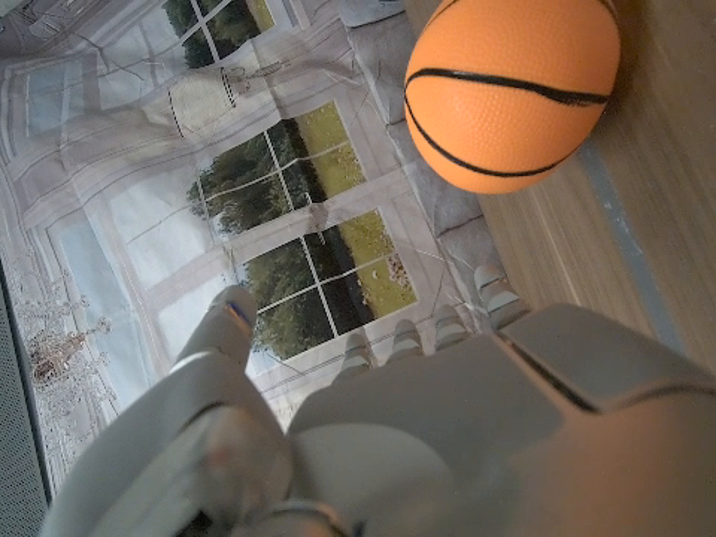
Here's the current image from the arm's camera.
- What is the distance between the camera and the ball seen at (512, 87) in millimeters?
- ~164 millimetres
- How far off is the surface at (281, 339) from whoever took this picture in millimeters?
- ~464 millimetres
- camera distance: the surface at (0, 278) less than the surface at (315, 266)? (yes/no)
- no
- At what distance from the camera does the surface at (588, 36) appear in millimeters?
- ~162 millimetres
